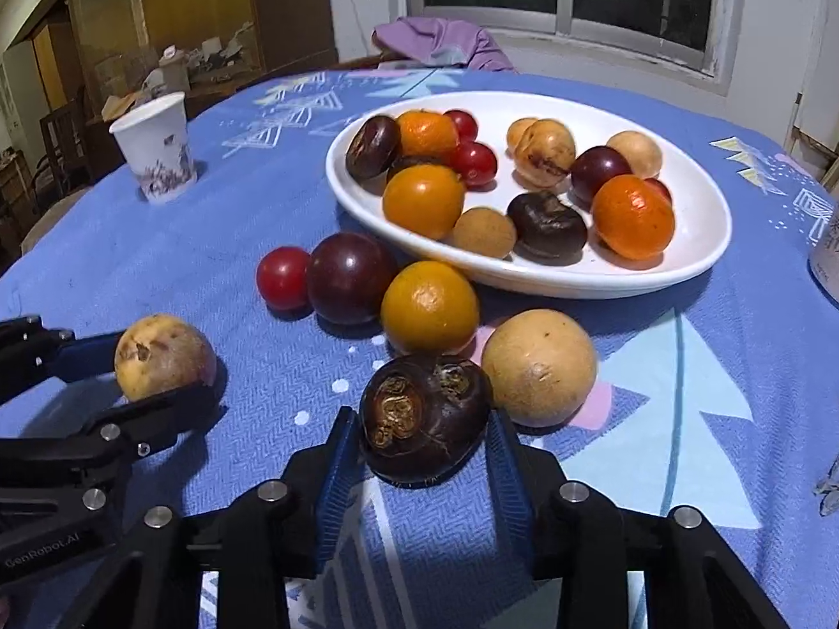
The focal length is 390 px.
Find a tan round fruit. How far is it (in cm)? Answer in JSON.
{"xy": [539, 367], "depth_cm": 12.2}
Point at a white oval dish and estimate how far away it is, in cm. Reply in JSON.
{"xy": [702, 260], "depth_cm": 14.2}
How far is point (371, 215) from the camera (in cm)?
16.4
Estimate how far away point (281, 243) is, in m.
0.219
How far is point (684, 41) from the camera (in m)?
0.856
